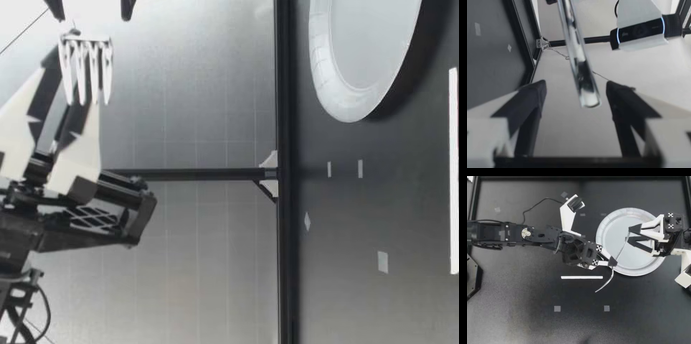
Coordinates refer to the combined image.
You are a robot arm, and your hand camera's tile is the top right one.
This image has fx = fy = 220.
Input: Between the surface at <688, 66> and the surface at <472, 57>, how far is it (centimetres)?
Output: Just about 73.7 centimetres.
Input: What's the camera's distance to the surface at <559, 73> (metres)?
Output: I'd estimate 0.855 metres.
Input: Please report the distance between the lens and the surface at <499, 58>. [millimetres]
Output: I'd say 606 millimetres.
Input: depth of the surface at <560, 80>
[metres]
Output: It's about 0.819 metres away.
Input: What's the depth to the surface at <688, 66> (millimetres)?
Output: Approximately 836 millimetres.
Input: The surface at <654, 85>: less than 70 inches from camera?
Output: Yep.
